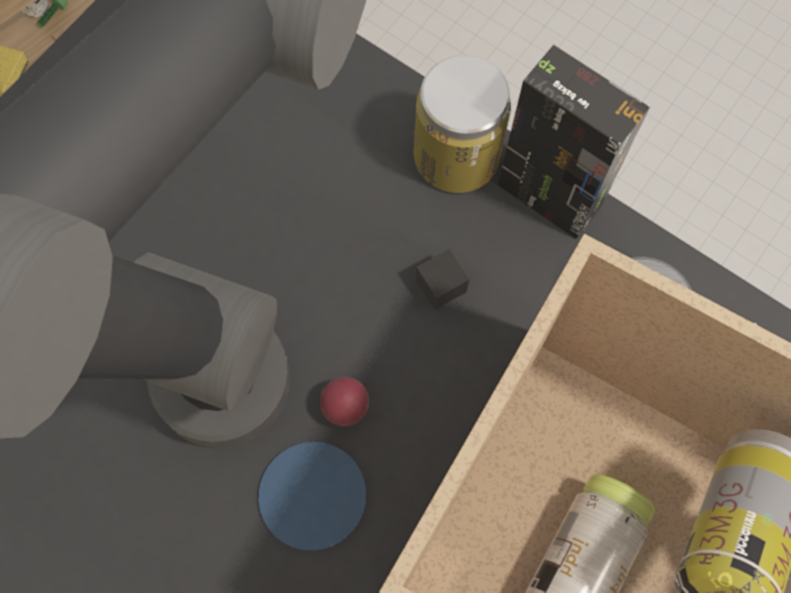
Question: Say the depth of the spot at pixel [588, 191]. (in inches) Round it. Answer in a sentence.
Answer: The distance between the lens and the spot at pixel [588, 191] is 32 inches.

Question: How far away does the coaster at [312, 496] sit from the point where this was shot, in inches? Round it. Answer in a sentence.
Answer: Seen from the camera, the coaster at [312, 496] lies at a depth of 32 inches.

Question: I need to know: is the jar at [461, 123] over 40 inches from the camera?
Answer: No

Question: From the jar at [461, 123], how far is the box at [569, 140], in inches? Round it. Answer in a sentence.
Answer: The real-world distance between the jar at [461, 123] and the box at [569, 140] is approximately 4 inches.

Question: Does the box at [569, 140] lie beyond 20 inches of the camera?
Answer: Yes

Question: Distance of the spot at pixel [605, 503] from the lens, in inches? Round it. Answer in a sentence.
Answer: Looking through the camera, the spot at pixel [605, 503] is about 30 inches away.

